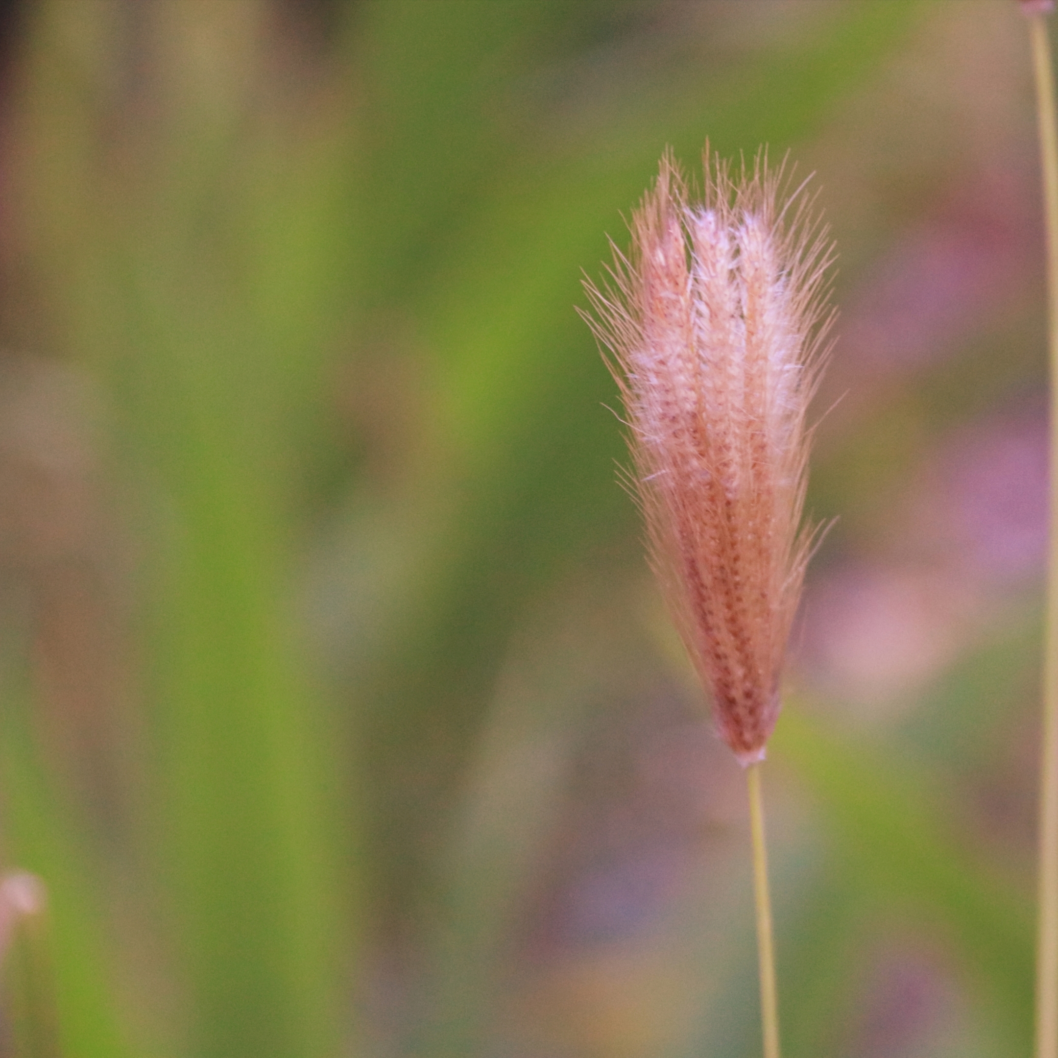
- real distance the reddish brown seed located at 719,414 to the spot at pixel 705,199 (centimeters): 3
- viewer distance to the reddish brown seed located at 719,414 (centimeters): 24
- viewer distance to the spot at pixel 712,324 (centimeters): 25
